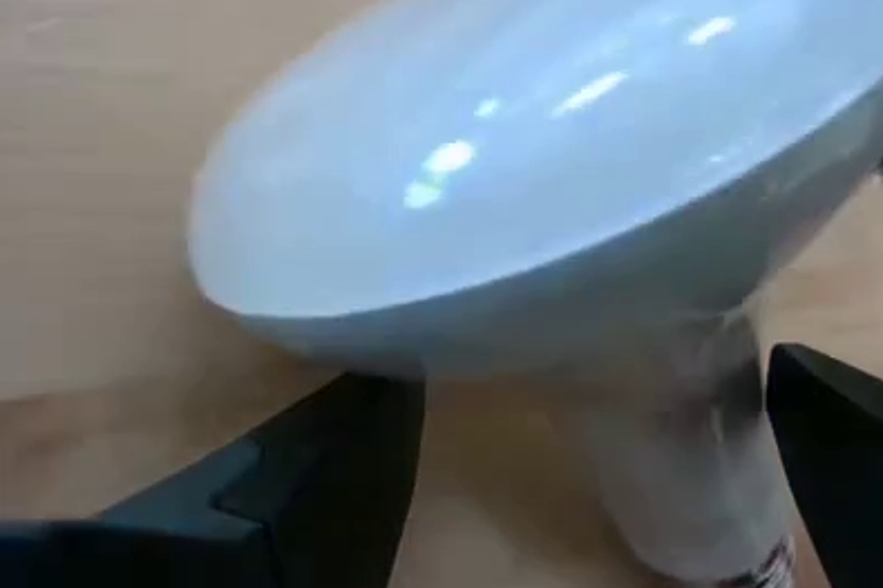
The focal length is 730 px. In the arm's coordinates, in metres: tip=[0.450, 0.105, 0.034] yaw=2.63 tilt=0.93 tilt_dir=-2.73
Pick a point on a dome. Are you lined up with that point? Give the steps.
Dome: pixel (752, 358)
Going straight down, the gripper lands at: (600, 373)
Gap right in the image ≈ 0.018 m
Gap up in the image ≈ 0.003 m
Image right, in the arm's axes = (cos(yaw), sin(yaw)) = (cos(2.63), sin(2.63)) = (-0.872, 0.490)
Image up, in the arm's axes = (-sin(yaw), cos(yaw)) = (-0.490, -0.872)
Move = gap right × image right + gap up × image up = 0.018 × (-0.872, 0.490) + 0.003 × (-0.490, -0.872) = (-0.017, 0.006) m
Goal = tip + move = (0.450, 0.105) + (-0.017, 0.006) = (0.433, 0.111) m
Length of the move = √((-0.017)² + 0.006²) = 0.018 m
Lined up (within 0.02 m)? 0.018 < 0.02, so yes
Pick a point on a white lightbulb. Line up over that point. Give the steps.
White lightbulb: pixel (573, 106)
Going straight down, the gripper lands at: (600, 373)
Gap right in the image ≈ -0.037 m
Gap up in the image ≈ 0.016 m
Image right, in the arm's axes = (cos(yaw), sin(yaw)) = (cos(2.63), sin(2.63)) = (-0.872, 0.490)
Image up, in the arm's axes = (-sin(yaw), cos(yaw)) = (-0.490, -0.872)
Move = gap right × image right + gap up × image up = -0.037 × (-0.872, 0.490) + 0.016 × (-0.490, -0.872) = (0.024, -0.032) m
Goal = tip + move = (0.450, 0.105) + (0.024, -0.032) = (0.474, 0.073) m
Length of the move = √(0.024² + (-0.032)²) = 0.040 m
Already lined up (within 0.02 m)? 0.040 ≥ 0.02, so no
